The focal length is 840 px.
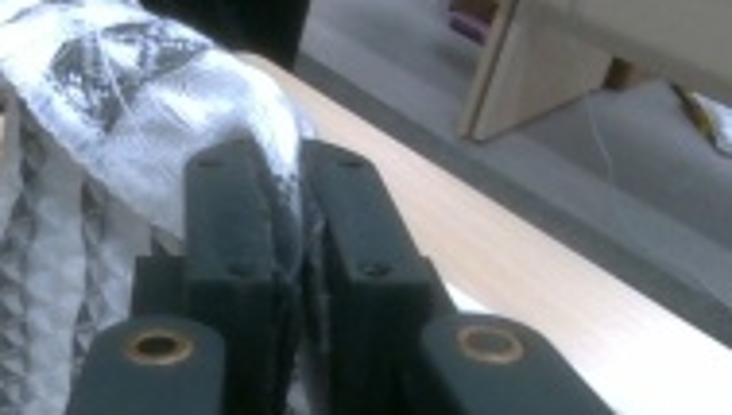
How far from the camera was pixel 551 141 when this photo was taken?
6.926ft

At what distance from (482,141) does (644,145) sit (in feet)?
1.39

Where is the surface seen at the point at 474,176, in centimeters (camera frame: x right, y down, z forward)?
(22.4, -7.0, 191.1)

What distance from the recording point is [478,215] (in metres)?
0.65

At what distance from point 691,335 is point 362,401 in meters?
0.55

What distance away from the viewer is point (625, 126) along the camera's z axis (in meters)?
2.26

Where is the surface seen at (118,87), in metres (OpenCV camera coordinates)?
(-0.030, -0.014, 0.098)

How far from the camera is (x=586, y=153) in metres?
2.10

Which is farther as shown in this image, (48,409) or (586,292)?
(586,292)

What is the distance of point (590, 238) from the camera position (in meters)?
1.82

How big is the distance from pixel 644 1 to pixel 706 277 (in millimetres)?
544

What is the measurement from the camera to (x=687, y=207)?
199.8cm

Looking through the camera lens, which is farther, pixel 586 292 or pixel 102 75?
pixel 586 292

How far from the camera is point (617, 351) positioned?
1.838 feet

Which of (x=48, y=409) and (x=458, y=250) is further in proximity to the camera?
(x=458, y=250)

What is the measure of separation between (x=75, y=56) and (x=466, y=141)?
6.363ft

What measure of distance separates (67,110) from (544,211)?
5.926ft

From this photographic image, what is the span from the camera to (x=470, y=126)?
1994 millimetres

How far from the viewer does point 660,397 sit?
1.759 ft

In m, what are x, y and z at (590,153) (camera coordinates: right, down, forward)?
(0.508, -0.131, 2.105)

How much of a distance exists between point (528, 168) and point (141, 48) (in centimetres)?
191.6

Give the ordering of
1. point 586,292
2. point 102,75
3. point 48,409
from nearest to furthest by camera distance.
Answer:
point 102,75 < point 48,409 < point 586,292

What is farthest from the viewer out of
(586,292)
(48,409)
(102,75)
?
(586,292)
